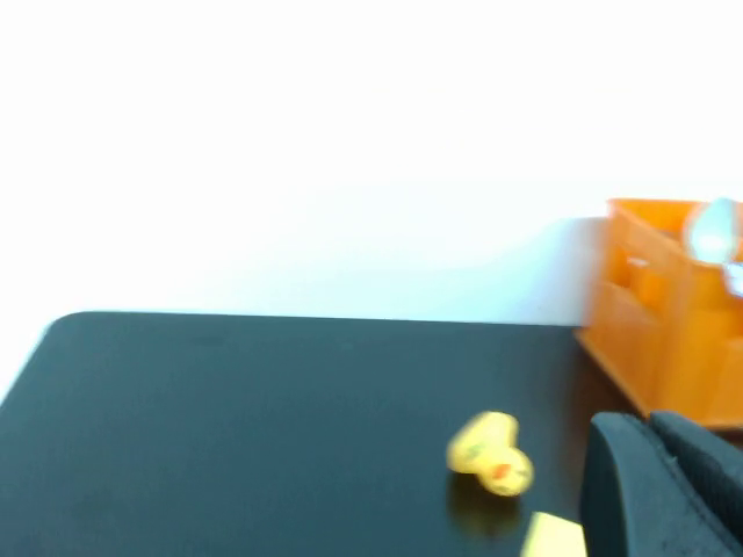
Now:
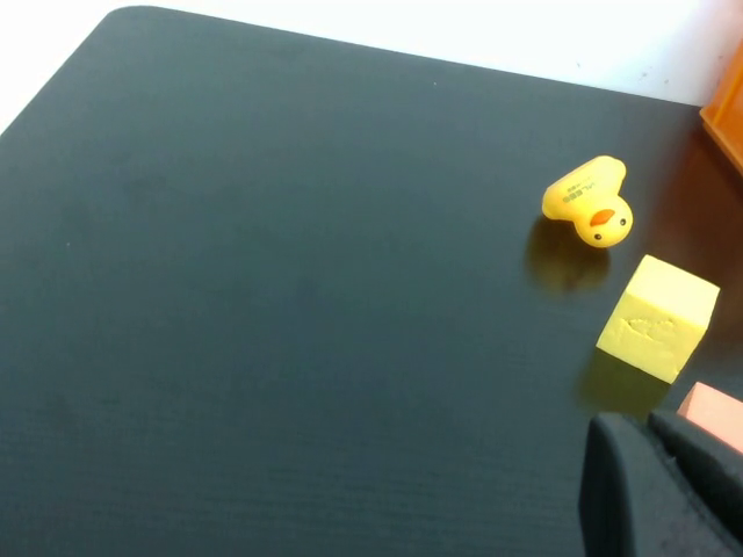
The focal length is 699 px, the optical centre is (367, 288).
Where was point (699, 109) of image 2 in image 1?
[575, 330]
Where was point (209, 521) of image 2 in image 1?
out of view
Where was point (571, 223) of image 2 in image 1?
[477, 476]
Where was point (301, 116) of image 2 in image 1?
[229, 403]
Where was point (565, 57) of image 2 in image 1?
[456, 301]
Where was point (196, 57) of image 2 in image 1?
[131, 358]
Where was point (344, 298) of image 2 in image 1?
out of view
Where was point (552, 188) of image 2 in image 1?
[455, 445]
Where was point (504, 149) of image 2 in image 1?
[413, 402]
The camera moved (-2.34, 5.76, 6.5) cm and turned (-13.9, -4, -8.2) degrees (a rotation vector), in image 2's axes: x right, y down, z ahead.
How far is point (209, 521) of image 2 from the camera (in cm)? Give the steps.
Same point in image 1: out of view, so can't triangulate
Estimated depth ≈ 23.6 cm
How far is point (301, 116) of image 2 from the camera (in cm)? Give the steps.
Same point in image 1: (229, 403)
Lens distortion: small
Corrected for the turn = (229, 403) rotated by (13.9, 4, 8.2) degrees = (277, 215)
Shift in y = 215 - 116 = 99 px
Pixels from centre = 215 - 288 = -73 px
Depth = (focal length × move down - pixels from centre × move ahead) / shift = (699 × 5.76 - (-73) × 6.5) / 99 = (4026.24 - (-474.5)) / 99 = 4500.74 / 99 = 45.5 cm
